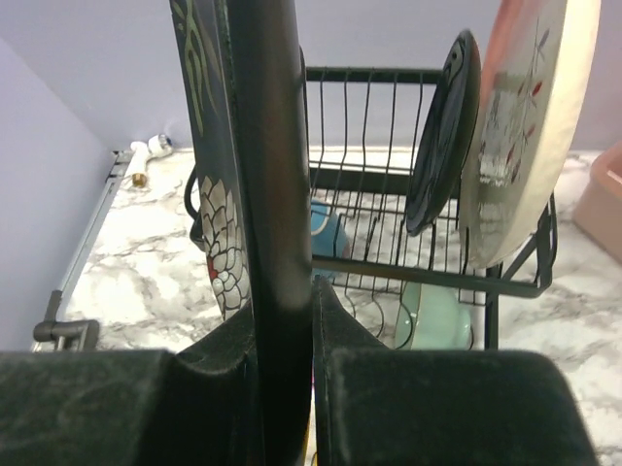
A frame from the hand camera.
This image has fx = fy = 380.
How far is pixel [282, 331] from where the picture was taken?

8.9 centimeters

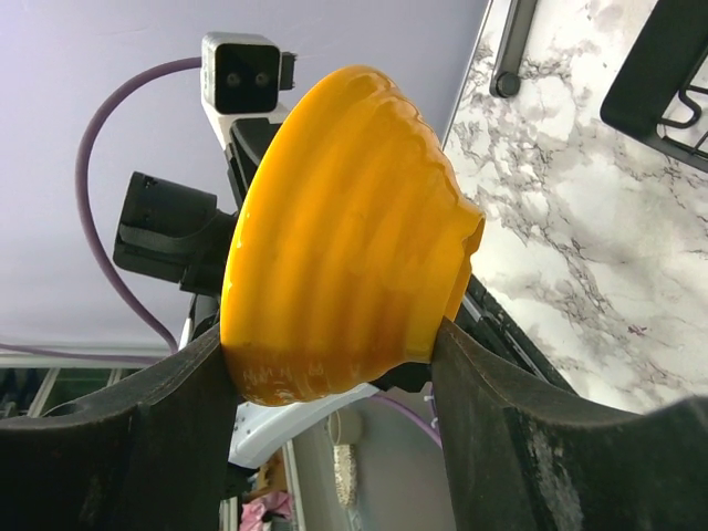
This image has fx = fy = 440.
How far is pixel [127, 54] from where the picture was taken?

51.1 centimeters

